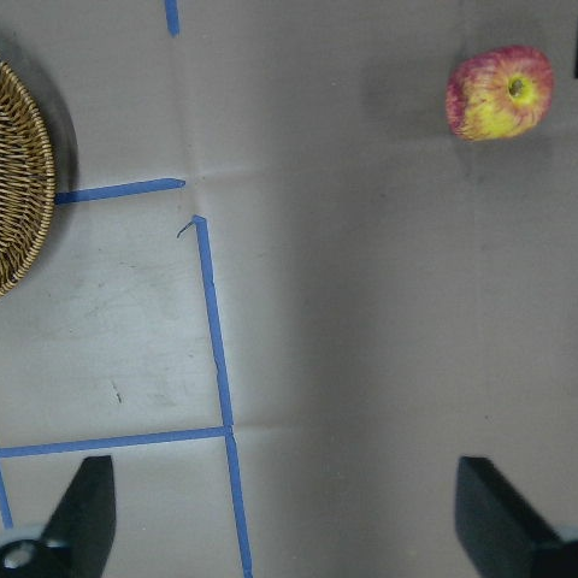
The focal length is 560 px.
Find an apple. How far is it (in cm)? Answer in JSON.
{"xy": [501, 89], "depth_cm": 40.1}
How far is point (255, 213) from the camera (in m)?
0.49
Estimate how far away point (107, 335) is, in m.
0.51
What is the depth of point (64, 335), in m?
0.52
